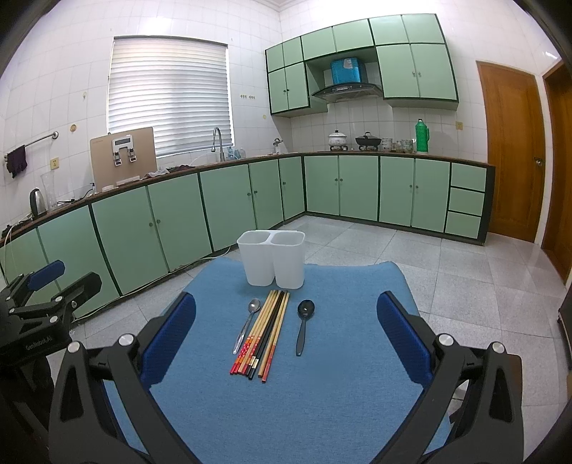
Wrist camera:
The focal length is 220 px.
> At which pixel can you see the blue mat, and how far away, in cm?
<340, 392>, 25.1 centimeters
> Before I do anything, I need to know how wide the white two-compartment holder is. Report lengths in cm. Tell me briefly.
It measures about 14.4 centimeters.
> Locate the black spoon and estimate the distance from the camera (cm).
<303, 324>, 39.7 centimeters
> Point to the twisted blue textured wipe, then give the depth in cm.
I can't tell, because I don't see any twisted blue textured wipe.
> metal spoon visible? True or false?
True.
